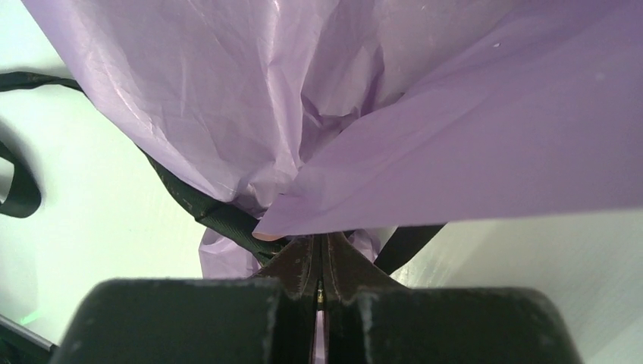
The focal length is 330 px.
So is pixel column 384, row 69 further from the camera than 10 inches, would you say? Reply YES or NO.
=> NO
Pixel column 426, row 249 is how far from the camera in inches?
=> Depth: 8.0 inches.
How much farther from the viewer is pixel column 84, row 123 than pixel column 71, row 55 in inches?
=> 5.2 inches, approximately.
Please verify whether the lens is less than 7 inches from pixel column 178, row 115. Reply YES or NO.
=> YES
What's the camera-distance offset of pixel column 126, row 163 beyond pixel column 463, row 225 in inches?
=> Pixel column 126, row 163 is 1.8 inches farther back.
